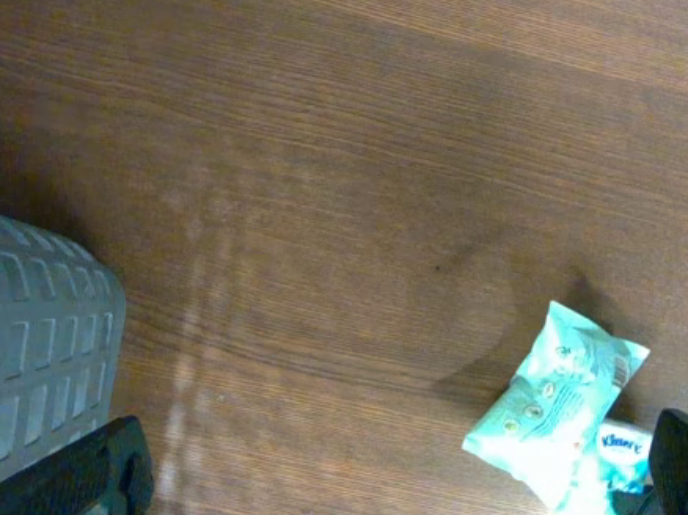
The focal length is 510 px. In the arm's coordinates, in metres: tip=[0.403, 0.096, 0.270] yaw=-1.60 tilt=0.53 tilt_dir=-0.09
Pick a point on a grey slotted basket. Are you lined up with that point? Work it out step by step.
Grey slotted basket: at (13, 305)
Where the gripper would land: (388, 335)
Error right in the picture ≈ -0.169 m
Error up in the picture ≈ 0.022 m
Picture right, in the arm's axes = (cos(yaw), sin(yaw)) = (cos(-1.60), sin(-1.60)) = (-0.029, -1.000)
Picture up, in the arm's axes = (-sin(yaw), cos(yaw)) = (1.000, -0.029)
Move = error right * picture right + error up * picture up = -0.169 * (-0.029, -1.000) + 0.022 * (1.000, -0.029) = (0.027, 0.168) m
New position = tip + move = (0.403, 0.096) + (0.027, 0.168) = (0.430, 0.264) m
Length of the move = sqrt(0.027^2 + 0.168^2) = 0.170 m
Lined up (within 0.02 m)? 0.170 >= 0.02, so no
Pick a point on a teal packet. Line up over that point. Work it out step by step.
Teal packet: at (533, 435)
Where the gripper would land: (388, 335)
Error right in the picture ≈ 0.096 m
Error up in the picture ≈ -0.063 m
Picture right, in the arm's axes = (cos(yaw), sin(yaw)) = (cos(-1.60), sin(-1.60)) = (-0.029, -1.000)
Picture up, in the arm's axes = (-sin(yaw), cos(yaw)) = (1.000, -0.029)
Move = error right * picture right + error up * picture up = 0.096 * (-0.029, -1.000) + (-0.063) * (1.000, -0.029) = (-0.066, -0.094) m
New position = tip + move = (0.403, 0.096) + (-0.066, -0.094) = (0.337, 0.002) m
Length of the move = sqrt((-0.066)^2 + (-0.094)^2) = 0.115 m
Lined up before moving (within 0.02 m)? 0.115 >= 0.02, so no
